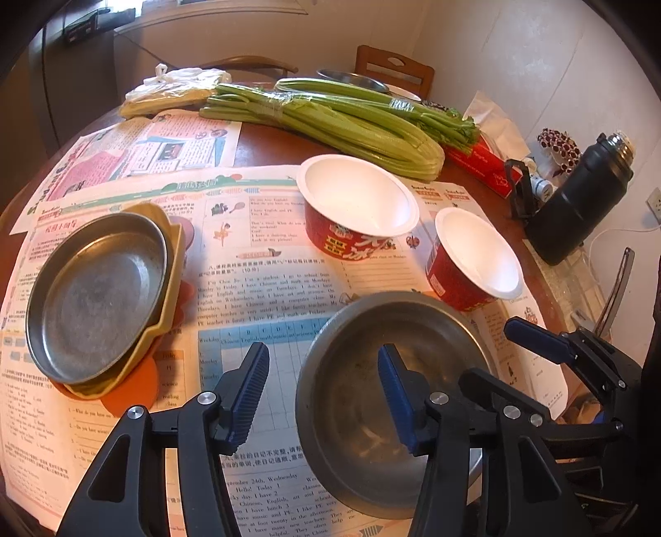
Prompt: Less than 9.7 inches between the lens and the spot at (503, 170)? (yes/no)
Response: No

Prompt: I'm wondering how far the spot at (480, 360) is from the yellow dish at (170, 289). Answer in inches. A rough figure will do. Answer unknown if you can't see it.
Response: 8 inches

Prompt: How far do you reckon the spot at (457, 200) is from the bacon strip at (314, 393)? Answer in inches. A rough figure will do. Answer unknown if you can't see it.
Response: unknown

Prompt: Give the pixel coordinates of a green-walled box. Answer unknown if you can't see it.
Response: unknown

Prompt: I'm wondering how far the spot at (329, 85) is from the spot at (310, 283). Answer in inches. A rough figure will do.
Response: 16 inches

